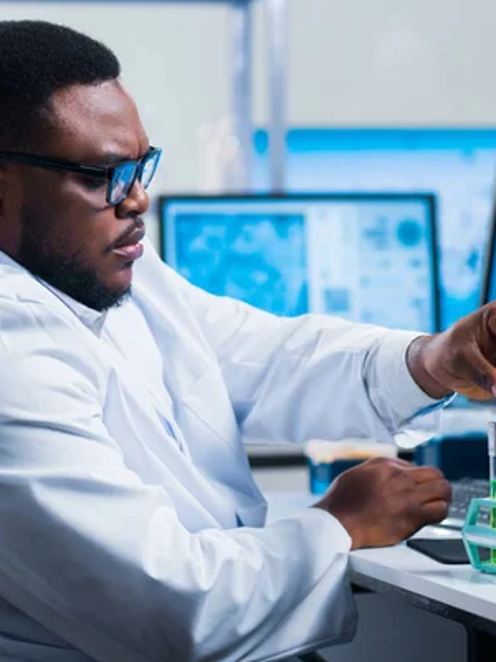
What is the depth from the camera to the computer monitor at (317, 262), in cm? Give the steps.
Opposite edges: (163, 259), (439, 259)
Physical size across the line of sight ~ 38.5 cm
Size in pixels = 439 - 163 = 276 px
Focal length ~ 2210 px
Distance = focal length * physical size / size in pixels = 2210 * 38.5 / 276 = 308.3 cm
